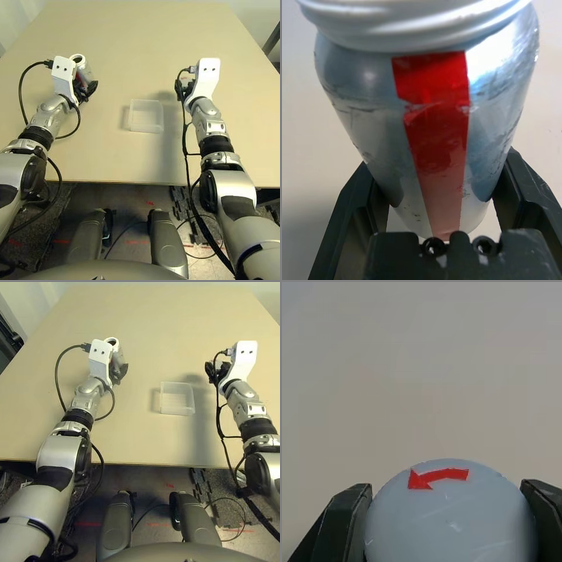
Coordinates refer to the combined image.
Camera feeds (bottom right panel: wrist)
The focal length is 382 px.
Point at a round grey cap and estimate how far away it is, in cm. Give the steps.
Position in the image: (452, 546)
Endpoints: (366, 533), (535, 549)
Span in the image = sqrt((535 - 366)^2 + (549 - 533)^2) = 170 px
Actual span: about 4.6 cm
Distance from the camera = focal length * actual span / span in the image = 382 * 4.6 / 170 = 10.3 cm
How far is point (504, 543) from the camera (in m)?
0.101
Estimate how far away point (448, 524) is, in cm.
10.3
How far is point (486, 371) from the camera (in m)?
0.239
